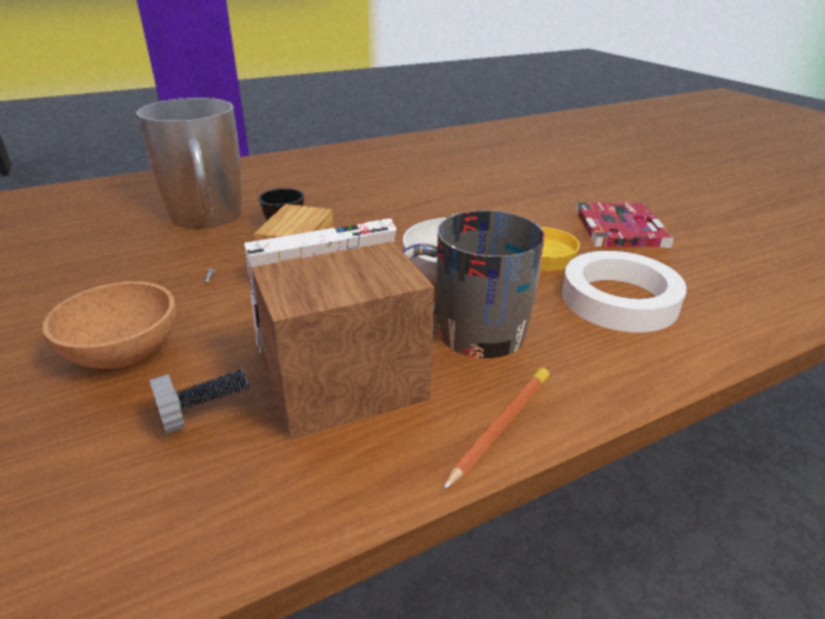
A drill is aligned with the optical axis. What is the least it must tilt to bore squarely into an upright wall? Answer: approx. 33 deg
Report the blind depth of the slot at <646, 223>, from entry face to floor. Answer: approx. 0.5 centimetres
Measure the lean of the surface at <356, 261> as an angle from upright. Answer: approx. 90 deg
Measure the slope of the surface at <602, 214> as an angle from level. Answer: approx. 0 deg
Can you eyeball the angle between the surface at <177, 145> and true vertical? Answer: approx. 1 deg
